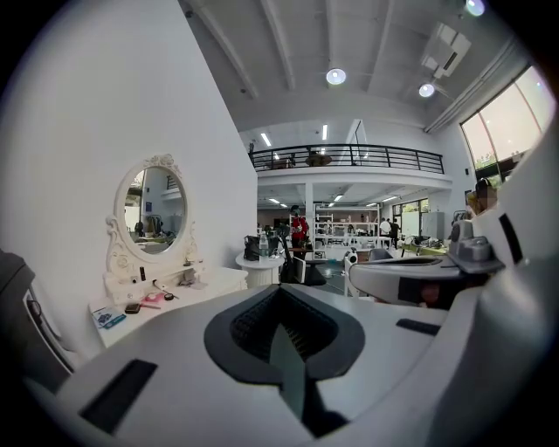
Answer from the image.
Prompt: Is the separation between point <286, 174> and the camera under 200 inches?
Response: yes

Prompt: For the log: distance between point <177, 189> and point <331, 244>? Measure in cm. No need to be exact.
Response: 413 centimetres

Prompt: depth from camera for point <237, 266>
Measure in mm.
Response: Maybe 1585 millimetres.

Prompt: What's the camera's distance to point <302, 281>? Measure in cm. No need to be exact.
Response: Depth: 141 centimetres.

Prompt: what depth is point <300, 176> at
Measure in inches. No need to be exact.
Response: 144 inches from the camera.

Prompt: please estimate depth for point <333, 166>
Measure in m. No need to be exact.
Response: 3.42 metres, roughly.

